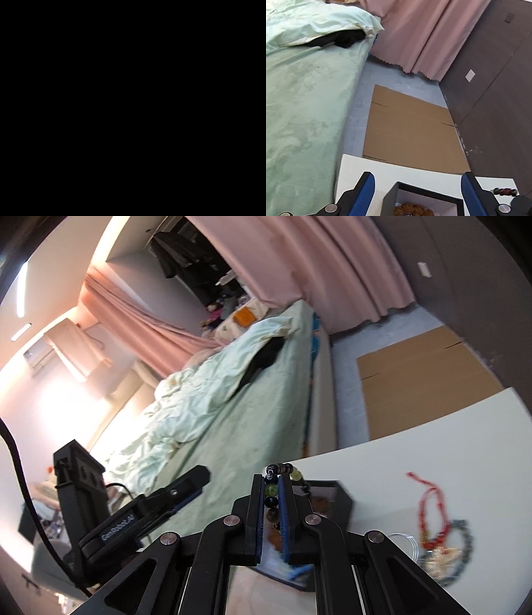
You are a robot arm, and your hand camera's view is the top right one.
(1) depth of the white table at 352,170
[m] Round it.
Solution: 0.25
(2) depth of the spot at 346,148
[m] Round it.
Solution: 0.80
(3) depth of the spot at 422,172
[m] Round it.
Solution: 0.29
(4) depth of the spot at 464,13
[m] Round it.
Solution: 1.29
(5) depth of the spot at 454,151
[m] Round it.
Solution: 1.08
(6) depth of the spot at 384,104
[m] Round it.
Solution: 1.19
